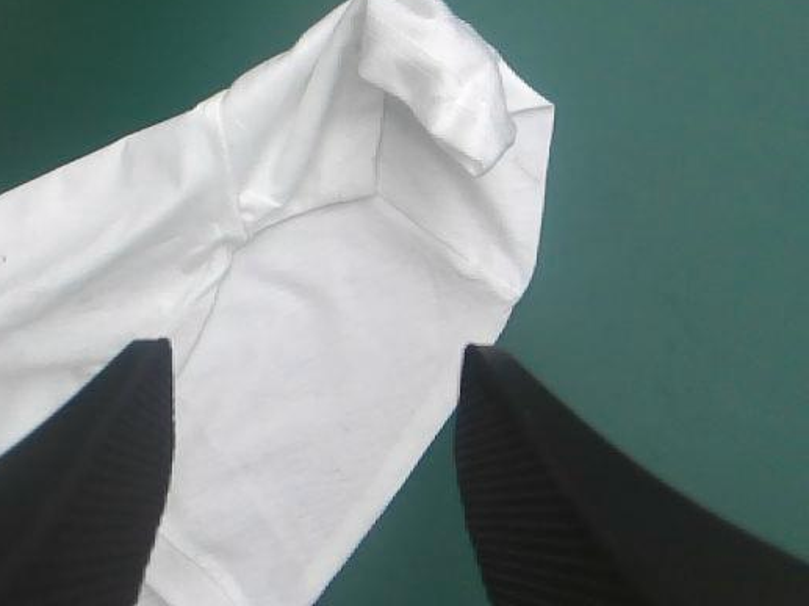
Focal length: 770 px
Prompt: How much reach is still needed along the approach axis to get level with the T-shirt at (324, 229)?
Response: 201 millimetres

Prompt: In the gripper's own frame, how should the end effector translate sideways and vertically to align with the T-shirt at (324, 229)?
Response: Right 6 millimetres and down 58 millimetres

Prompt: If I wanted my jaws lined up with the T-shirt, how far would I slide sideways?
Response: Right 6 millimetres

